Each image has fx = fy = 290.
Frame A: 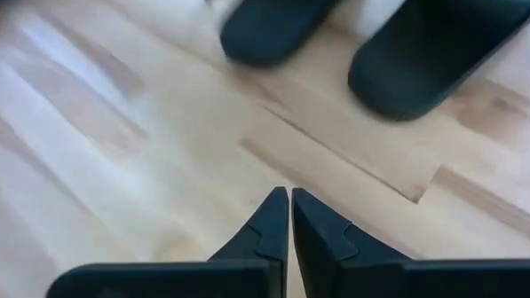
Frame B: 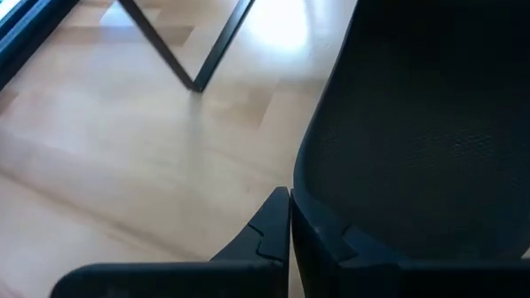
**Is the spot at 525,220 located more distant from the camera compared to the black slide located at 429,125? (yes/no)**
No

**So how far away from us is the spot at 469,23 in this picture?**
0.141 m

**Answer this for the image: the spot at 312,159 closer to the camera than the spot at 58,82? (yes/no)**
Yes

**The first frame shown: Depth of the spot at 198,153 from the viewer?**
0.264 m

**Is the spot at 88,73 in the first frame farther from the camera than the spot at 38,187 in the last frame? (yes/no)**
Yes

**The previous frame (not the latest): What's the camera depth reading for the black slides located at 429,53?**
0.248 m

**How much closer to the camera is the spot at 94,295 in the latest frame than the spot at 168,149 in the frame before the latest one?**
0.235 m

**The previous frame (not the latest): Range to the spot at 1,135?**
0.299 m

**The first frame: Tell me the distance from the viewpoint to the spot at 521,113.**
0.246 m

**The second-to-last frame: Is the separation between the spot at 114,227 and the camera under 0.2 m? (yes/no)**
No

